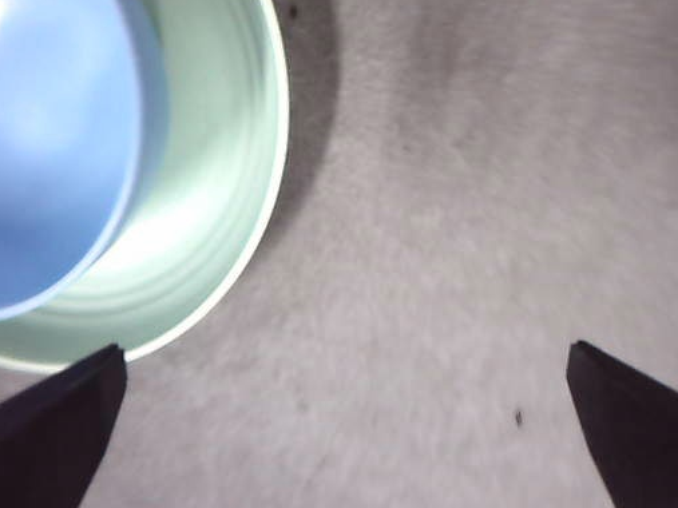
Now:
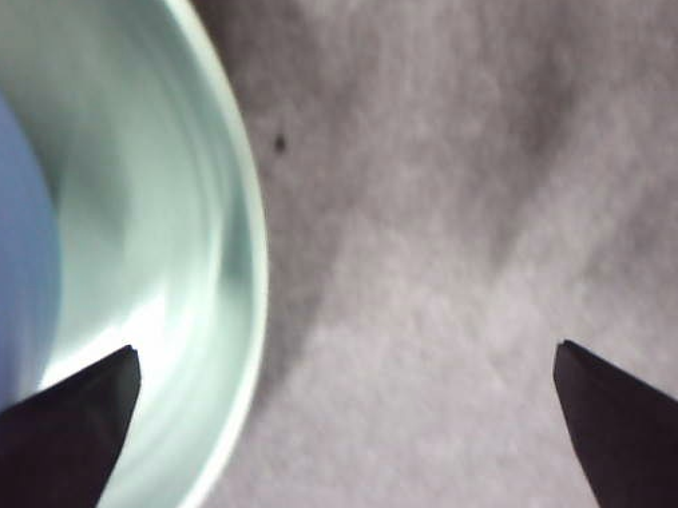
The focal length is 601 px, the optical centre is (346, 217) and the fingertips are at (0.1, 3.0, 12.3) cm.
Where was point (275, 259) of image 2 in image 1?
[297, 91]
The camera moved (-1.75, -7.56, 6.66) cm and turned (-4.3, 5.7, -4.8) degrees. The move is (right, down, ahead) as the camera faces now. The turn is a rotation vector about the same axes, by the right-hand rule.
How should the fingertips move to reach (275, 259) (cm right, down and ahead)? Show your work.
In image 1: (297, 91)
Lens distortion: small
With the camera's turn undone = (297, 91) rotated by (4.3, -5.7, 4.8) degrees = (248, 35)
Parallax in y = 35 - 259 = -224 px
Pixels from centre = 35 - 217 = -182 px
Depth = (focal length * move down - pixels from centre * move ahead) / parallax = (601 * (-7.56) - (-182) * 6.66) / (-224) = (-4543.56 - (-1212.12)) / (-224) = -3331.44 / (-224) = 14.9 cm
Right of the camera = (x - centre x) * depth / focal length = (275 - 346) * 14.9 / 601 = -1.8 cm
Down from the camera = (y - centre y) * depth / focal length = (259 - 217) * 14.9 / 601 = 1.0 cm
From the fingertips = (right, down, depth) - fingertips = (-1.8, 1.0, 14.9) - (0.1, 3.0, 12.3) = (-1.9, -2.0, 2.6) cm
Between the fingers? no
